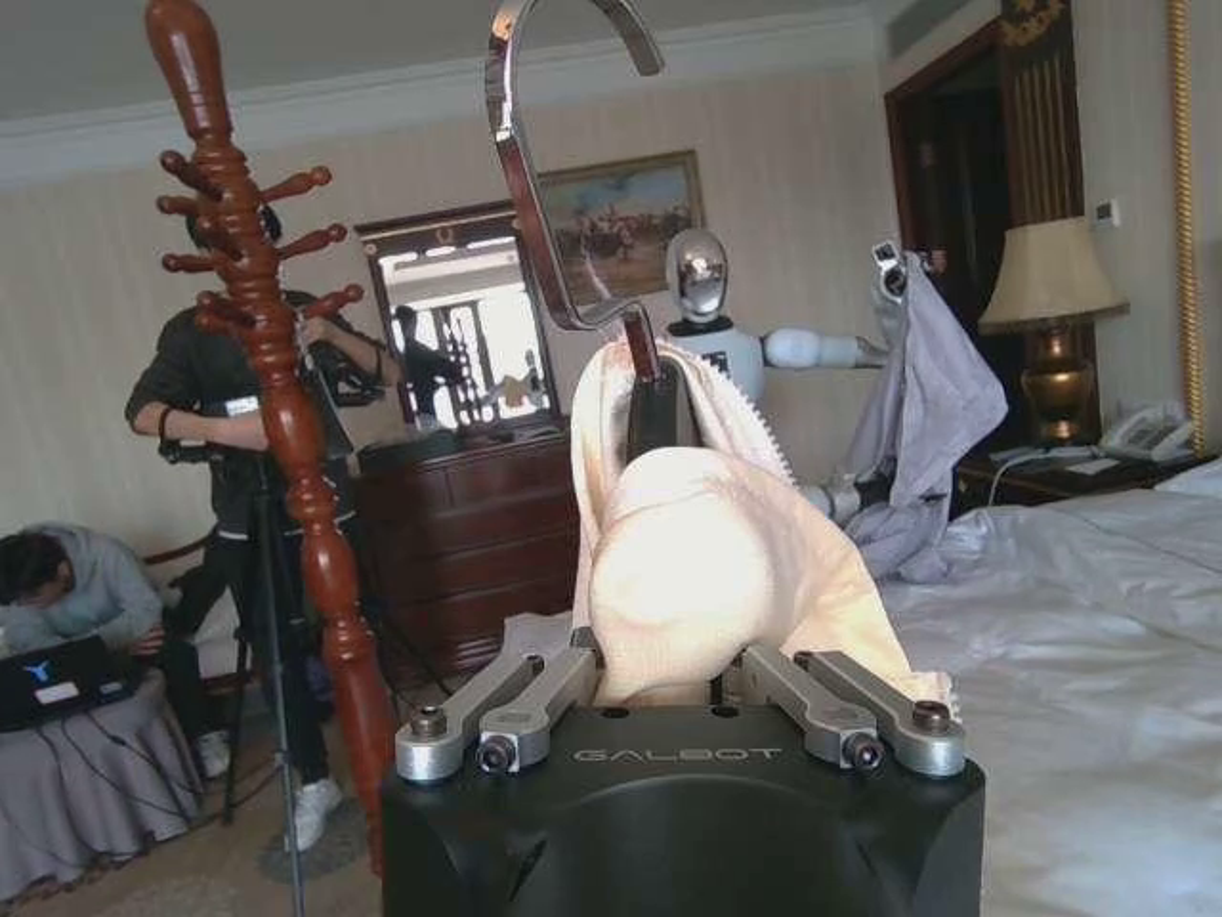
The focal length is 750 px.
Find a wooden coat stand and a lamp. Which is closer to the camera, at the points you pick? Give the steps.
Wooden coat stand: at (252, 314), depth ≈ 109.9 cm
Lamp: at (1054, 287), depth ≈ 234.1 cm
Comparison: 109.9 < 234.1
Closer to the camera: wooden coat stand
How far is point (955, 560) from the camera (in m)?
1.699
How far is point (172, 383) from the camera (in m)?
1.654
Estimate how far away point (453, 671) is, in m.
3.186
